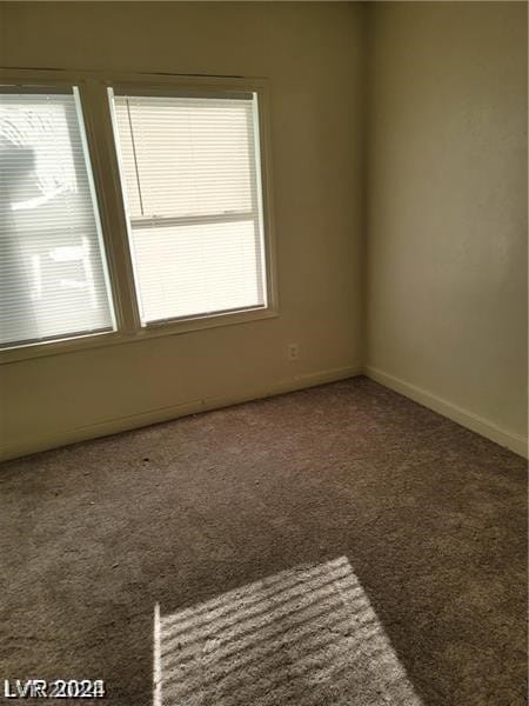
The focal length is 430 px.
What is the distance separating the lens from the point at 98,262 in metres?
2.54

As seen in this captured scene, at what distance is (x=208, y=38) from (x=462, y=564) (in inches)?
116

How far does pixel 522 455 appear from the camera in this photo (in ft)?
7.52

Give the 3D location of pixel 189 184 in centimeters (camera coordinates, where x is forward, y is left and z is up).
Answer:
(263, 46, 104)

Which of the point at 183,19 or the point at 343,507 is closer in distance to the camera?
the point at 343,507

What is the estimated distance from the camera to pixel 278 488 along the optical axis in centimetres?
218

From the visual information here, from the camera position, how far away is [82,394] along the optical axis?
2.67 metres

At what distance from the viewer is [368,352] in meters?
3.45

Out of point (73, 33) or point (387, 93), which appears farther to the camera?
point (387, 93)

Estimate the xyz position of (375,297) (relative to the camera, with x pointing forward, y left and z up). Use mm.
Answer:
(3246, -844, 424)

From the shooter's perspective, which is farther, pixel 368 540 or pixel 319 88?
pixel 319 88

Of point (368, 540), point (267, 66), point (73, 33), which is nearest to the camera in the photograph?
point (368, 540)

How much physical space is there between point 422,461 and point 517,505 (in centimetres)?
48

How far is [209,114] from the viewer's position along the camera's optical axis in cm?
257

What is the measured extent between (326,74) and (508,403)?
233 cm

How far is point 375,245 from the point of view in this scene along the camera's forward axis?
3.13 m

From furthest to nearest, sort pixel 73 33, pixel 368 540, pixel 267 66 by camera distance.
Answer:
pixel 267 66, pixel 73 33, pixel 368 540

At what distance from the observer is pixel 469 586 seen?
1.56 metres

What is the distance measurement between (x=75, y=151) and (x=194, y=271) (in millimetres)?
924

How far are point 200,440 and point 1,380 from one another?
3.92ft

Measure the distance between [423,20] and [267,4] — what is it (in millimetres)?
903

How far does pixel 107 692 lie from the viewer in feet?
4.23

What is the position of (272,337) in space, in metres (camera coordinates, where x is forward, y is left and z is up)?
(3.12, -0.06, 0.12)
